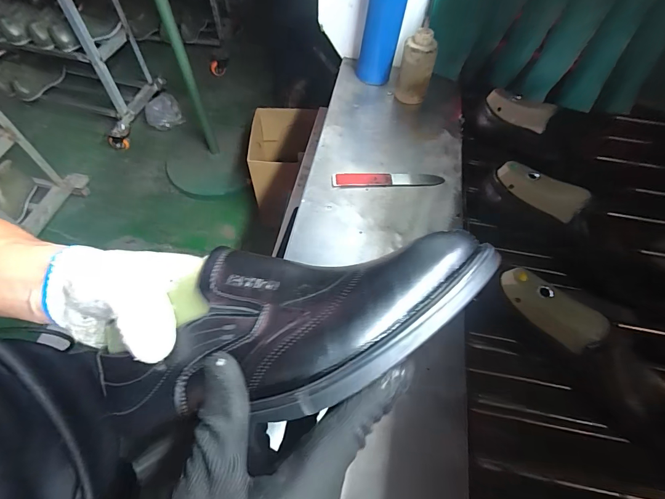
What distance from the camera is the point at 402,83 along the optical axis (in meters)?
0.588

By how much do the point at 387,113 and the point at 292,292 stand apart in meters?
0.498

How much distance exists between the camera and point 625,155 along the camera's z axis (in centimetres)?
62.3

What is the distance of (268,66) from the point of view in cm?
171.7

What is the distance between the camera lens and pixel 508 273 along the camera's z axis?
0.397 m

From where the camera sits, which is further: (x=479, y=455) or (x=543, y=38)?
(x=543, y=38)

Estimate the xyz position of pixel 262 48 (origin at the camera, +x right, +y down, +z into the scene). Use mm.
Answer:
(-345, -990, 1702)

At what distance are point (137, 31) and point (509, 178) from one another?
195.6 cm

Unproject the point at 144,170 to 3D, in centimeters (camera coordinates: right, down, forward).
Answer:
(-80.6, -33.6, 147.5)

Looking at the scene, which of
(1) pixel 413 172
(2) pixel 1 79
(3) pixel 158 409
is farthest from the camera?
(2) pixel 1 79

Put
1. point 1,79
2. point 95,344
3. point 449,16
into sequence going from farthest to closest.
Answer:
point 1,79 > point 449,16 > point 95,344

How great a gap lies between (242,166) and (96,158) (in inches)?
25.62

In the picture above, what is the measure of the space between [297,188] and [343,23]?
0.308m

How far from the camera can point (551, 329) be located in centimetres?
37.3

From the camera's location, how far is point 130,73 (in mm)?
1524

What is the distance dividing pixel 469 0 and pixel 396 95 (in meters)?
0.180

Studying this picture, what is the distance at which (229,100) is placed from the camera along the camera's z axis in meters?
1.755

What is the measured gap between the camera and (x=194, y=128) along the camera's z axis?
1551 millimetres

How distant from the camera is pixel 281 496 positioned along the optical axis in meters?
0.147

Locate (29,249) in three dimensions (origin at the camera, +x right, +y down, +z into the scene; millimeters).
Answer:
(-255, 0, 290)

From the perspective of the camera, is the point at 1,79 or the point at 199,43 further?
the point at 199,43

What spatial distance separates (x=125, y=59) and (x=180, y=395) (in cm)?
176.7
